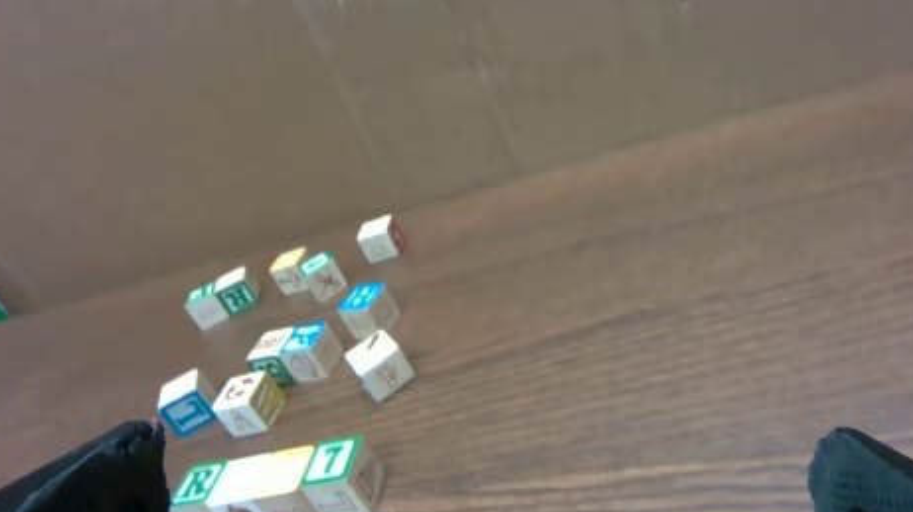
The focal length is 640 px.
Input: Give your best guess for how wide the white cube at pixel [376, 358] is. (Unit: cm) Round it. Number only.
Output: 3
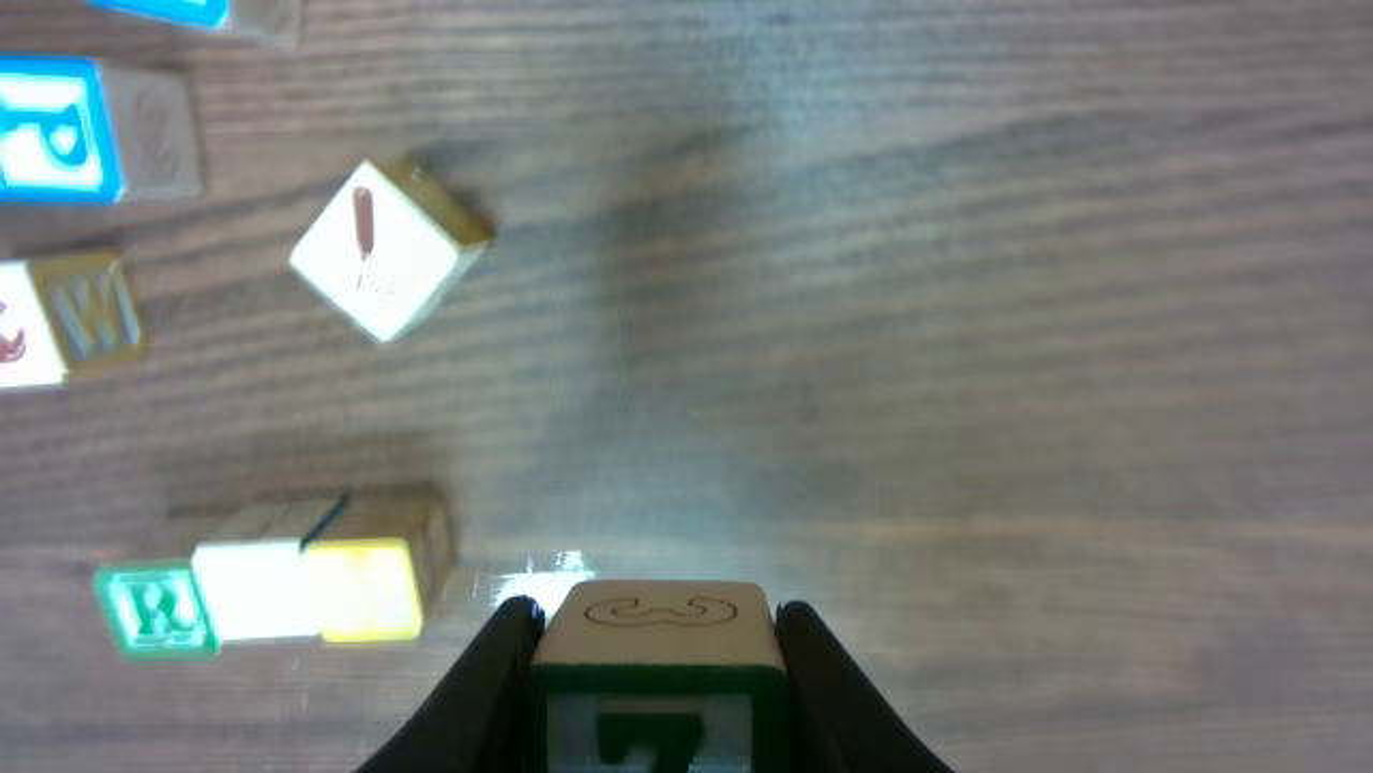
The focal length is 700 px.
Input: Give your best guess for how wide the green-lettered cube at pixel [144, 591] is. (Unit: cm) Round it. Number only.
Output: 3
